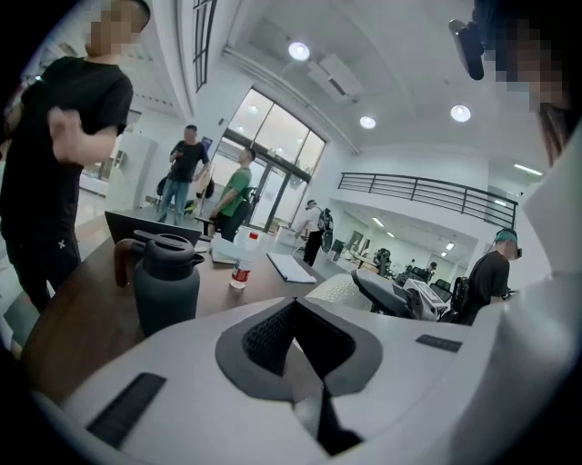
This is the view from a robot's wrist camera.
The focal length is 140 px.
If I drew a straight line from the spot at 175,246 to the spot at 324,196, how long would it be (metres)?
5.602
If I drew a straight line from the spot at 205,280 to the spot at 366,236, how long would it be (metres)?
6.514
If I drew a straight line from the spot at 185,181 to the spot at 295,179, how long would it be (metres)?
3.790
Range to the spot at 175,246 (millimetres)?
201
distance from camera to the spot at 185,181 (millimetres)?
1678
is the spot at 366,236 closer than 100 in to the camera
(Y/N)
N
